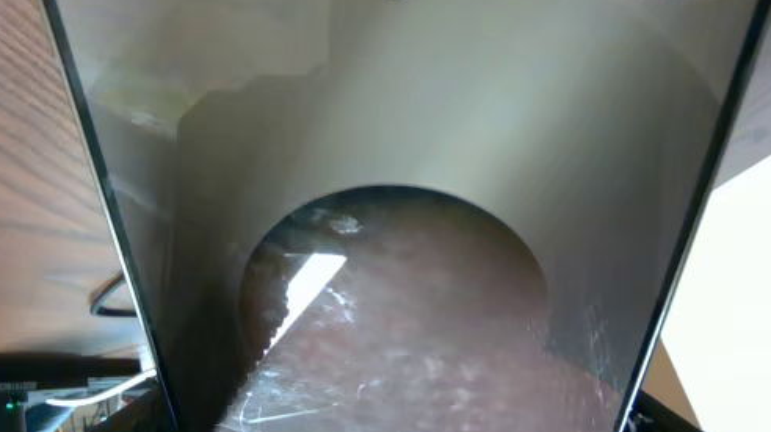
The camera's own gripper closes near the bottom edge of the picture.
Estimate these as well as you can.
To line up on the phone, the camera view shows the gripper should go up.
